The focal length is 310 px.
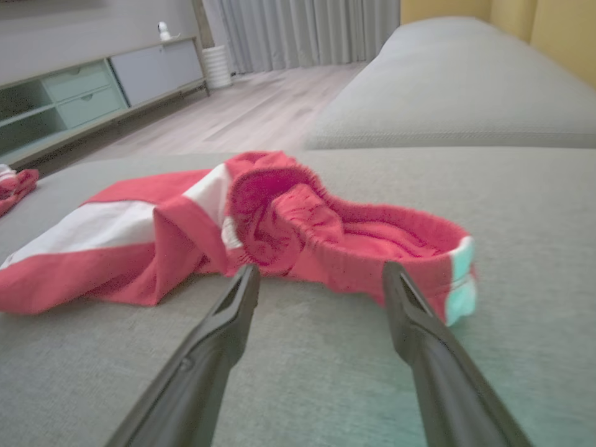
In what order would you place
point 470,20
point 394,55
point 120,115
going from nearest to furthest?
point 394,55 < point 470,20 < point 120,115

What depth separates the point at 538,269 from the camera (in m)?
0.167

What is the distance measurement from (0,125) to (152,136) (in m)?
0.753

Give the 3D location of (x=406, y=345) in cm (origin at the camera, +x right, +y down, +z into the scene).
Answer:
(3.0, 3.3, 8.0)

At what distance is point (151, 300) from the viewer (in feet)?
0.669

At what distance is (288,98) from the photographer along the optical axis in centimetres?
239.9

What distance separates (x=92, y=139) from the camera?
2.337 m

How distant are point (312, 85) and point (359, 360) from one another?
109.97 inches

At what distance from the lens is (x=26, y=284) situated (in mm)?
205

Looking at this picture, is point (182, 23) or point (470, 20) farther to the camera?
point (182, 23)

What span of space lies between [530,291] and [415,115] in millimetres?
446

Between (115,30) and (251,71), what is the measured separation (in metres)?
1.662

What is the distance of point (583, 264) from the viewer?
0.539ft

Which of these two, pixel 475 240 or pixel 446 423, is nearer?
pixel 446 423

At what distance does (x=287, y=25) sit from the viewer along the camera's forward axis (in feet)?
11.245

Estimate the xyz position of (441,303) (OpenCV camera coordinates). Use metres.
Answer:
(0.064, 0.036, 0.130)

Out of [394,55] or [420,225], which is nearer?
[420,225]

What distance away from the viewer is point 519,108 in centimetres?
47.8

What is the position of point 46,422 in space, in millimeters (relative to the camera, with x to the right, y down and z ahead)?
(-135, 106, 158)

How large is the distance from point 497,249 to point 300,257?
0.126 m

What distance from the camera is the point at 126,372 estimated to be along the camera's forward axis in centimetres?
16.9

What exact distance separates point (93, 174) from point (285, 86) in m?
2.628

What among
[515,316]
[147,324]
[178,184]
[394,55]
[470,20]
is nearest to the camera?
[515,316]
